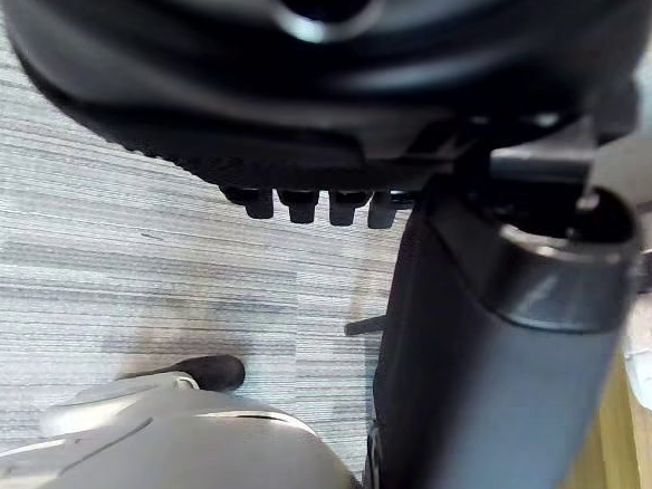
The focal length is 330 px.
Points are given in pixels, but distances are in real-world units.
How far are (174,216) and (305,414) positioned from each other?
0.390 meters

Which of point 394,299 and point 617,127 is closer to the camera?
point 617,127

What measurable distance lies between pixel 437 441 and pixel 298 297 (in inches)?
21.37

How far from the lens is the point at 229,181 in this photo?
0.233ft

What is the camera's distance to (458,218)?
49 mm

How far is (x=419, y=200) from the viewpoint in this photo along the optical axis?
0.215 ft

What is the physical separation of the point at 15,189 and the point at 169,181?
0.653 feet

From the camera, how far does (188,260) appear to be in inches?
20.97

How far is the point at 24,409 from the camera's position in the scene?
0.425 meters

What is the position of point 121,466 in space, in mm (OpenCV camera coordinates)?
(-58, 63, 91)

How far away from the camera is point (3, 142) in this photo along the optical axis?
1.573 ft

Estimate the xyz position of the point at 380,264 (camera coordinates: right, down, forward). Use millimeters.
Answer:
(107, 39, 656)

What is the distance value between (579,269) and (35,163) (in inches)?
25.42

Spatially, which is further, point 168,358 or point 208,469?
point 168,358

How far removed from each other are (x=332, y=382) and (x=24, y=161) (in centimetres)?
57.7

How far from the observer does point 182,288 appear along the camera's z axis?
1.710ft

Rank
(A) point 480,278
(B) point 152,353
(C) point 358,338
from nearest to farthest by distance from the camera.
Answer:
1. (A) point 480,278
2. (B) point 152,353
3. (C) point 358,338

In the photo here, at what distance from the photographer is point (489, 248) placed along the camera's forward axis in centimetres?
4.3

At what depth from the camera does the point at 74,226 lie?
48.9 cm

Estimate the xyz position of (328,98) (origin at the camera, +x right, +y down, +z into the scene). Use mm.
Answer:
(0, -19, 45)

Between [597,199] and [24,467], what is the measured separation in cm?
15.9

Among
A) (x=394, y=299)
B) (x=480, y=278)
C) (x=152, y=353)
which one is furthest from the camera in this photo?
(x=152, y=353)
